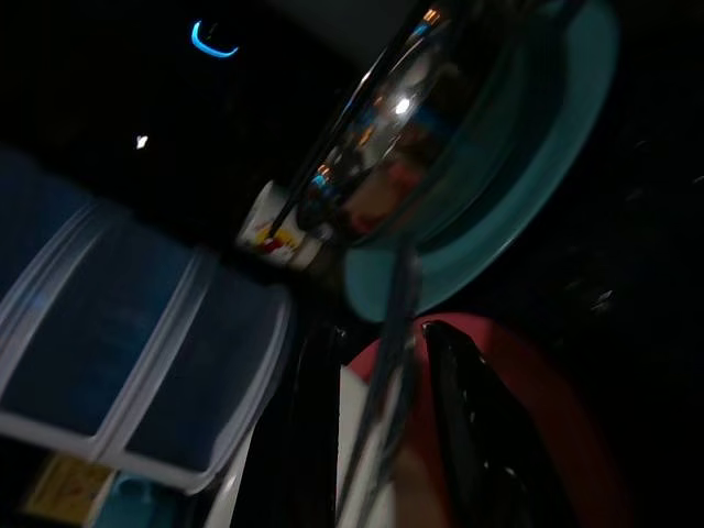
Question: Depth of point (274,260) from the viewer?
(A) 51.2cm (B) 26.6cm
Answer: A

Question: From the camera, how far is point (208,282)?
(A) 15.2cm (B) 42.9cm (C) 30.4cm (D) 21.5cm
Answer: B

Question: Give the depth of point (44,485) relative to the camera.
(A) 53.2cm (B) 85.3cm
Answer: A

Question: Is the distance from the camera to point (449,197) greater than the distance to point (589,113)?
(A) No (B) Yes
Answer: B

